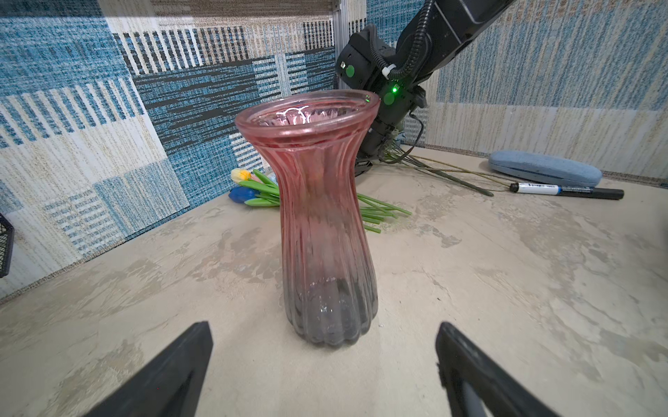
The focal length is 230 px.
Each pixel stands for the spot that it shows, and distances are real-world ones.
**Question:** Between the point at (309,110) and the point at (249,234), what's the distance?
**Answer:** 0.279m

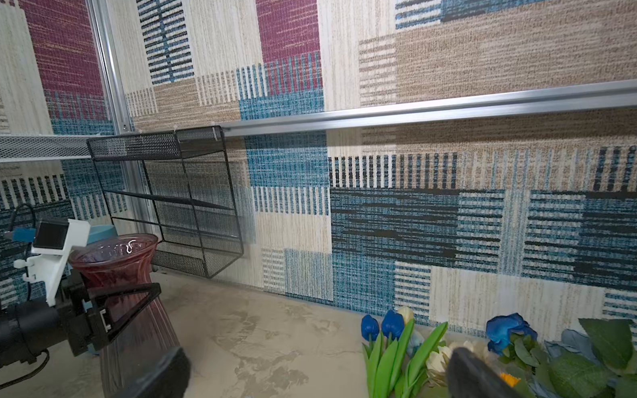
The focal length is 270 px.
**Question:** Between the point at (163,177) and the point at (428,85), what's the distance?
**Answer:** 0.716m

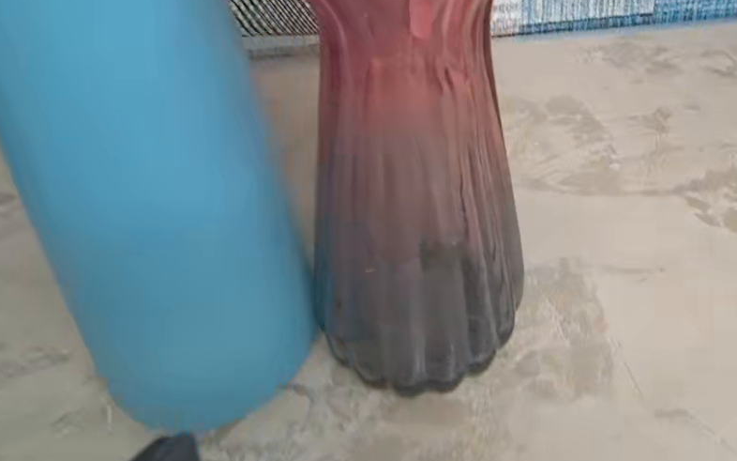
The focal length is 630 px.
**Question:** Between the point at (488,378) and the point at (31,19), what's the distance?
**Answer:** 0.235m

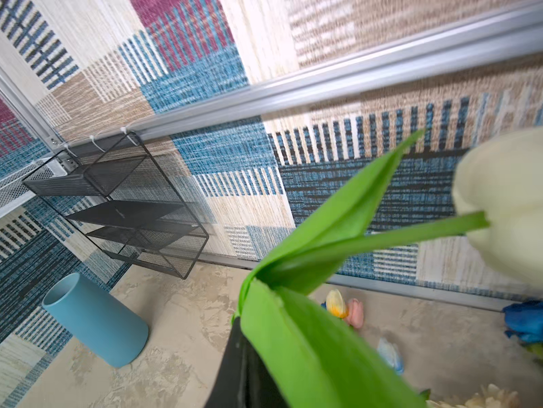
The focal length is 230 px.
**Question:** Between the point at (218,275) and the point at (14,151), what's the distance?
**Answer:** 0.619m

